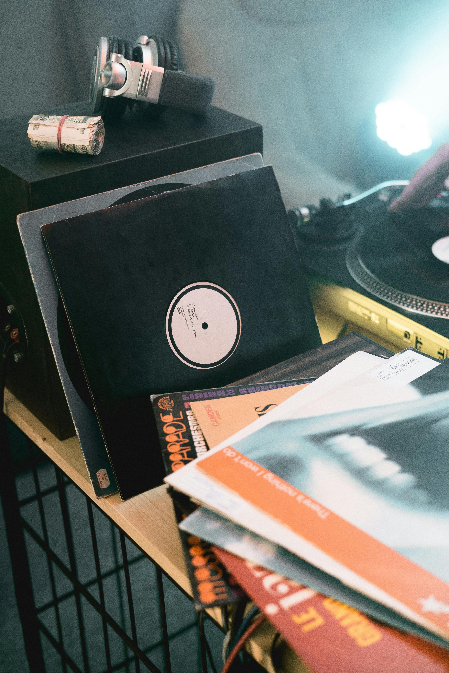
depth of the roll of dollar bill at (x=69, y=133)
In cm, please. Answer in a sentence.
Answer: The roll of dollar bill at (x=69, y=133) is at a depth of 84.8 centimetres.
how far away is the record album cover at (x=57, y=307) from the camera in this shot
In cm, please. Answer in a sentence.
Answer: Seen from the camera, the record album cover at (x=57, y=307) lies at a depth of 82.8 centimetres.
Give me the depth of the silver headphones at (x=144, y=79). In cm, please. Answer in a sentence.
Answer: From the lens, the silver headphones at (x=144, y=79) are about 90.0 centimetres away.
How far away does the vinyl record at (x=179, y=301) sit from the point where this was shot, in cm? Answer in a sentence.
Answer: The vinyl record at (x=179, y=301) appears at a camera distance of 86.1 centimetres.
How far away from the viewer does the headphone ear cup at (x=119, y=101) sit, in cm? Answer in a sentence.
Answer: In camera coordinates, the headphone ear cup at (x=119, y=101) has a depth of 94.4 centimetres.
Depth to the spot at (x=119, y=473), please. In cm, please. Answer in a sentence.
Answer: The spot at (x=119, y=473) sits 82.3 centimetres from the camera.
Distance of the spot at (x=203, y=233) from the lens, in cm? Answer in a sentence.
Answer: The photo places the spot at (x=203, y=233) at a depth of 87.8 centimetres.
